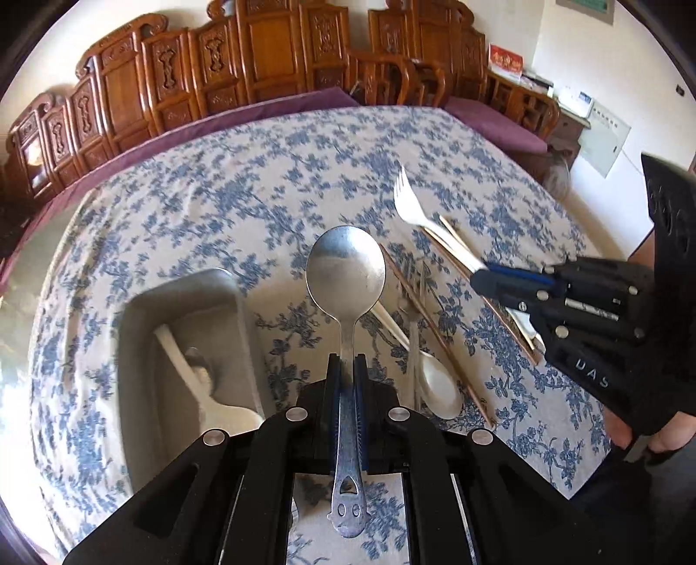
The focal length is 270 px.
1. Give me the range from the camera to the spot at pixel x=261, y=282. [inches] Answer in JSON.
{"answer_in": 10.2}
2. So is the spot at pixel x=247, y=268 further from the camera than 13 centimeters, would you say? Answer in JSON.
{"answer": true}
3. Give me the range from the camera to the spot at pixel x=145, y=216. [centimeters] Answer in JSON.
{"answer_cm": 32.4}
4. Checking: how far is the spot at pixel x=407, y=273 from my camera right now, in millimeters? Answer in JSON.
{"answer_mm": 270}
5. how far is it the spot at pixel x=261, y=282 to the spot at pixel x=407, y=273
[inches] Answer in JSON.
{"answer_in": 5.9}
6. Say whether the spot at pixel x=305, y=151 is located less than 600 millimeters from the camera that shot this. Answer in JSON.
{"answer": true}
